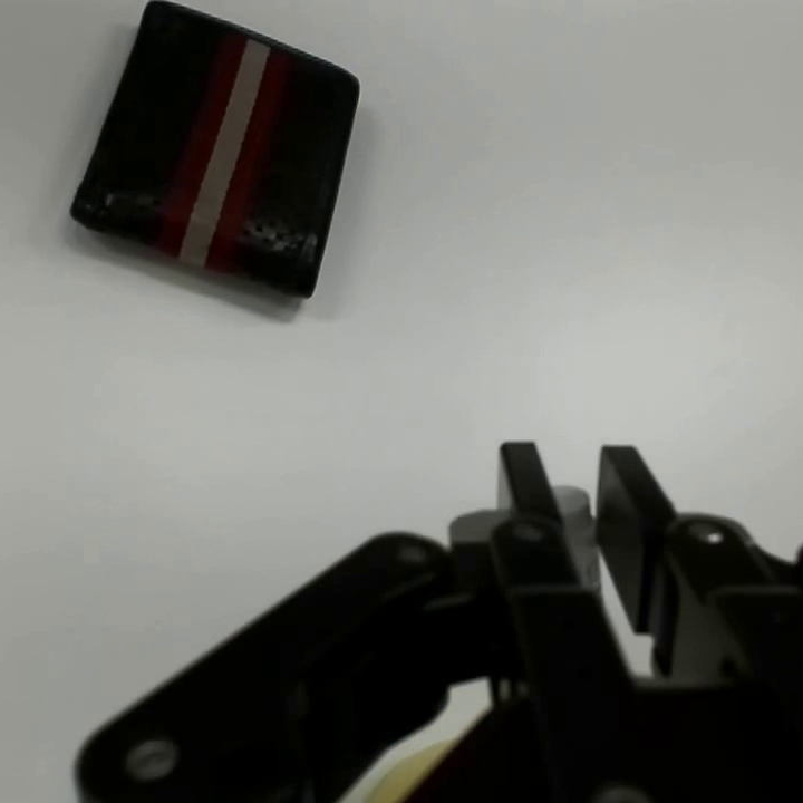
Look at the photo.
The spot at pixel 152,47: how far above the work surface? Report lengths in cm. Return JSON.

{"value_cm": 1.9}

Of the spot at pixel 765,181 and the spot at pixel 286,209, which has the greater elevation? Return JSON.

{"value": "spot at pixel 286,209"}

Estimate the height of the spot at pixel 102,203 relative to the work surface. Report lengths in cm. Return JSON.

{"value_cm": 1.9}

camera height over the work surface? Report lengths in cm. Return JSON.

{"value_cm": 29.1}

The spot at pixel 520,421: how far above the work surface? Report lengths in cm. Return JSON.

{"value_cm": 0.0}

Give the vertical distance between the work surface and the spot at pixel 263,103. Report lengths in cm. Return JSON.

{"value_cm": 2.2}

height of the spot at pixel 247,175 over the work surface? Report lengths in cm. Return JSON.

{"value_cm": 2.4}

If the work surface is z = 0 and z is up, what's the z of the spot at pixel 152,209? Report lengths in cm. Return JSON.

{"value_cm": 2.2}

